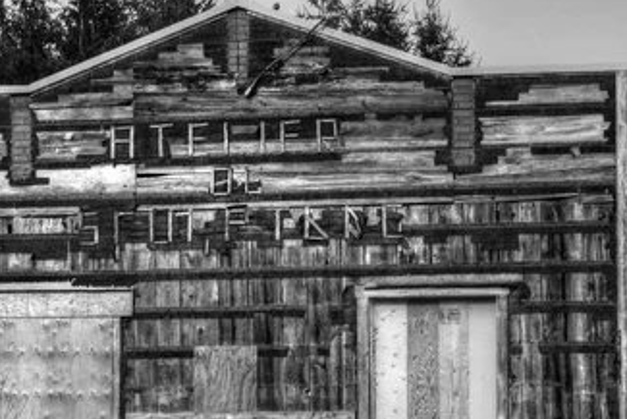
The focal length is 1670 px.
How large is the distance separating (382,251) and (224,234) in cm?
155

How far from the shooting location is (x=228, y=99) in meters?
16.5

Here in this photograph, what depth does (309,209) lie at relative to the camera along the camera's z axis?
637 inches

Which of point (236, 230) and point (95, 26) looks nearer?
point (236, 230)

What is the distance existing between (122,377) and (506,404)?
12.2 ft

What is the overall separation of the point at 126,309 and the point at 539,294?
3978 millimetres

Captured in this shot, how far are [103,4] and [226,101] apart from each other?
2217 cm

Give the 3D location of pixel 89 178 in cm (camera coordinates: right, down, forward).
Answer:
(-221, -31, 1650)

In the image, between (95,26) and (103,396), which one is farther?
(95,26)

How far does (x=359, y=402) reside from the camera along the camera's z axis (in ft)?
51.9

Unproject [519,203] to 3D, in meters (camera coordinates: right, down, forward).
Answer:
(1.96, -0.05, 15.94)

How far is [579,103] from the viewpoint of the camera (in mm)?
15946

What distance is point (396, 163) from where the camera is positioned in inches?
637

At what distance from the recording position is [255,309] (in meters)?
16.1

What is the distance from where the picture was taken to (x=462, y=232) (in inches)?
628

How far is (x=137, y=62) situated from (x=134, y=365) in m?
3.01

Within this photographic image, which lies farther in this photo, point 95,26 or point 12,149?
point 95,26

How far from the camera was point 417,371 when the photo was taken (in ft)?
51.9

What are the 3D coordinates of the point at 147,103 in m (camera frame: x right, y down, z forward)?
(-1.64, -1.05, 16.56)

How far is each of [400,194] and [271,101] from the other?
157cm

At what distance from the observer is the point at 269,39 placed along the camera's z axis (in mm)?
16501
